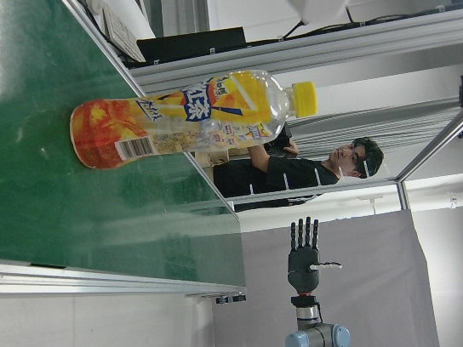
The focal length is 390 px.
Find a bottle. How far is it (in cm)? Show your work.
Pixel: (240, 108)
Edge pixels: (187, 88), (200, 150)
Size in pixels = sqrt((200 - 187)^2 + (150 - 88)^2) = 63 px
Real size ≈ 5.8 cm
Distance from the camera = focal length * real size / size in pixels = 390 * 5.8 / 63 = 35.9 cm
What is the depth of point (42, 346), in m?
0.60
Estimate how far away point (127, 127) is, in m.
0.35
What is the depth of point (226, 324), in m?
1.79
